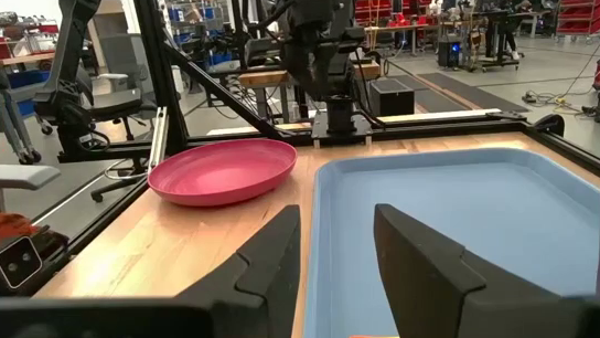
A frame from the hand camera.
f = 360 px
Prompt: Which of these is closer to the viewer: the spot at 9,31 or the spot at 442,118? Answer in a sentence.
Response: The spot at 442,118 is closest.

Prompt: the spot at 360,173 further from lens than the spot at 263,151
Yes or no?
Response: no

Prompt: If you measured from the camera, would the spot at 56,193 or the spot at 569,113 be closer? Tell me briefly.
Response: Going with the spot at 56,193.

